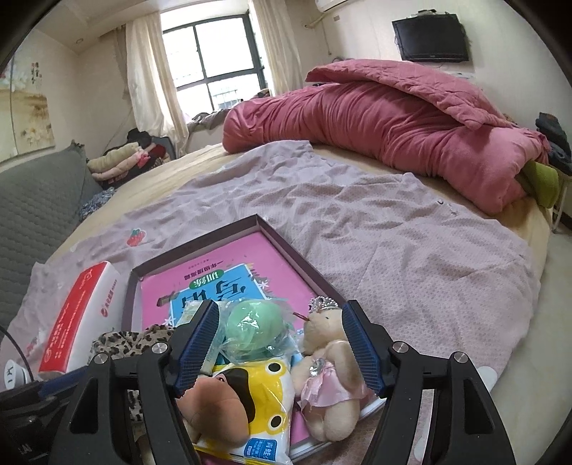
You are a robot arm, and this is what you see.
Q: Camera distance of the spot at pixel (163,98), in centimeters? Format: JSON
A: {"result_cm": 193.1}
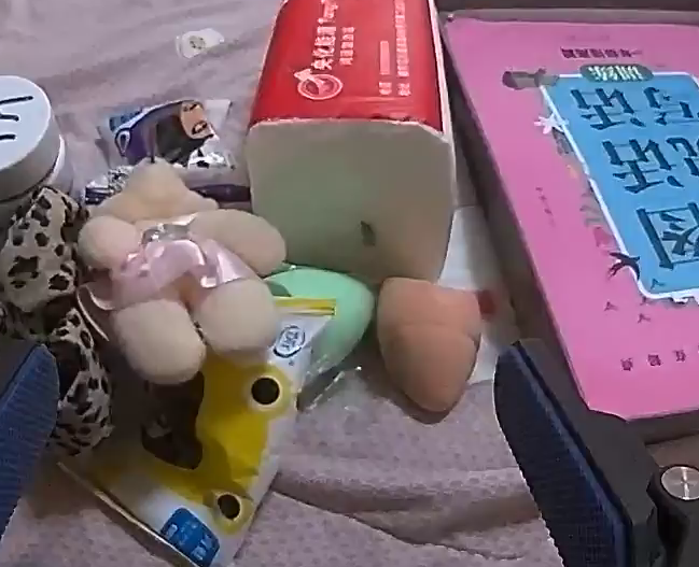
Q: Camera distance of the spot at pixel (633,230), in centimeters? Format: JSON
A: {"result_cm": 29.5}
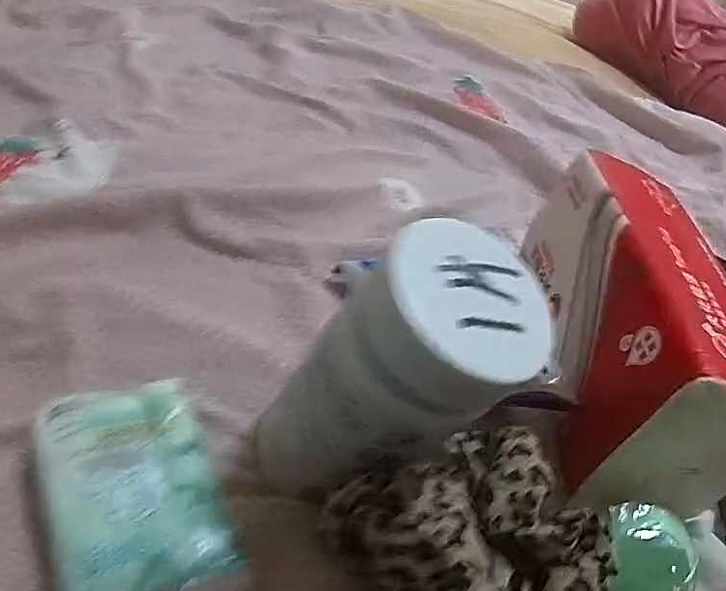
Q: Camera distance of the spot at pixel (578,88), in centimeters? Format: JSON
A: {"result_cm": 71.4}
